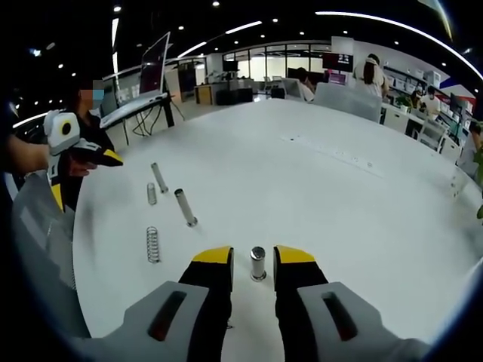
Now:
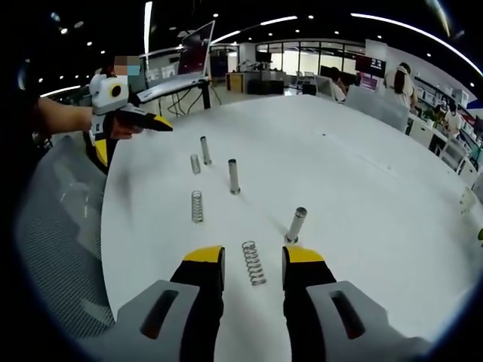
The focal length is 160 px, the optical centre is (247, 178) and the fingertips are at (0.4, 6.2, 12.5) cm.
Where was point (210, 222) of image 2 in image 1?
[168, 261]
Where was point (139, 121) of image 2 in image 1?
[92, 157]
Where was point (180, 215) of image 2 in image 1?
[137, 255]
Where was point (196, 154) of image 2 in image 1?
[152, 182]
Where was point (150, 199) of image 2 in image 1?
[110, 238]
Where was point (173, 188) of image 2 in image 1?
[130, 223]
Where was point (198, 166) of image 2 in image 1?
[154, 195]
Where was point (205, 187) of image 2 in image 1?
[161, 220]
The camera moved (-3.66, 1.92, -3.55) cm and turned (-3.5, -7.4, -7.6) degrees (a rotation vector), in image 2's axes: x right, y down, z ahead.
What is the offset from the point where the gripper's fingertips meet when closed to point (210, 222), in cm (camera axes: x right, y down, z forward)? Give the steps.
Match in image 1: (168, 261)
Lens distortion: too large to triangulate
Estimated depth ≈ 20.7 cm
Right of the camera ≈ -5.0 cm
Down from the camera ≈ 5.9 cm
From the fingertips = (right, down, depth) − fingertips = (-5.0, 5.9, 20.7) − (0.4, 6.2, 12.5) = (-5.4, -0.3, 8.2) cm
Would closing now pinch that exact spot? no
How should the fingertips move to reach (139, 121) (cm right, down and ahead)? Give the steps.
Match in image 1: (92, 157)
Lens distortion: too large to triangulate
Estimated depth ≈ 22.1 cm
Right of the camera ≈ -18.9 cm
Down from the camera ≈ -10.0 cm
From the fingertips = (right, down, depth) − fingertips = (-18.9, -10.0, 22.1) − (0.4, 6.2, 12.5) = (-19.3, -16.2, 9.6) cm
Would closing now pinch that exact spot? no
